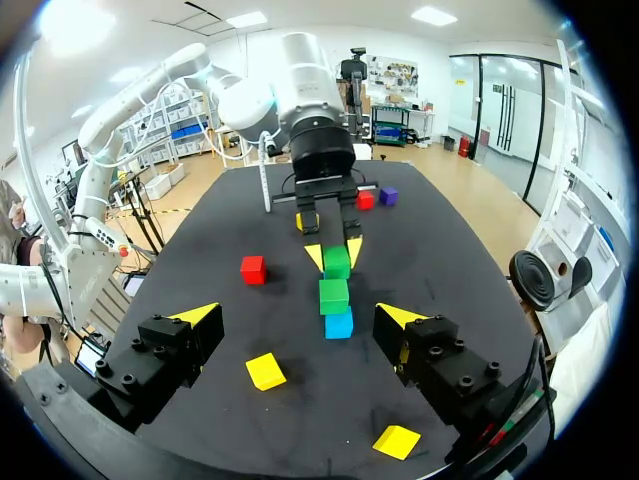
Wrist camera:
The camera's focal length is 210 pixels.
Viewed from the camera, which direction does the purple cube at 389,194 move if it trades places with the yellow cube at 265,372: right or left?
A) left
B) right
A)
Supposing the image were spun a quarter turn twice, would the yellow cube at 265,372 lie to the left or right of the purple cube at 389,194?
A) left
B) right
B)
